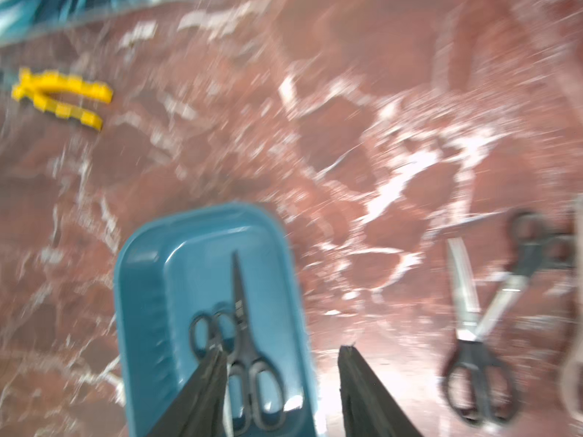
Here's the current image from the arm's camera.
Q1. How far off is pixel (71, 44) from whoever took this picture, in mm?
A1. Approximately 324 millimetres

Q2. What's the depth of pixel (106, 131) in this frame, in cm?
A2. Approximately 30.9 centimetres

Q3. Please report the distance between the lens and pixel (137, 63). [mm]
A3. Approximately 316 millimetres

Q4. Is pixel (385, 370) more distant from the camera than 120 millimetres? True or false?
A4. True

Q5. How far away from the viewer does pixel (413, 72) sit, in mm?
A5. Approximately 299 millimetres

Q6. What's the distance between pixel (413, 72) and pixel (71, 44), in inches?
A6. Approximately 17.7 inches

